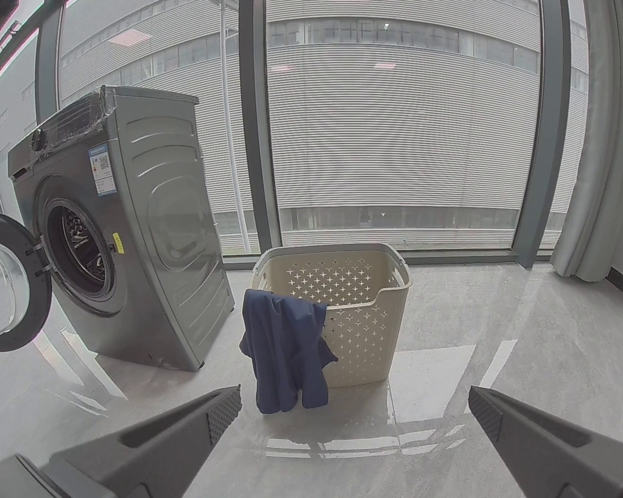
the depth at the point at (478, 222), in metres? 1.227 metres.
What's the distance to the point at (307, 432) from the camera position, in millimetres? 537 millimetres.
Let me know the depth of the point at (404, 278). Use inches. 22.5 inches.
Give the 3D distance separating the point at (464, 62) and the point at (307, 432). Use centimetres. 162.6 centimetres.
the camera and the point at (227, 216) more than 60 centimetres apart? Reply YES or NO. YES.
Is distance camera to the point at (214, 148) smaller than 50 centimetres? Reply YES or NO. NO.
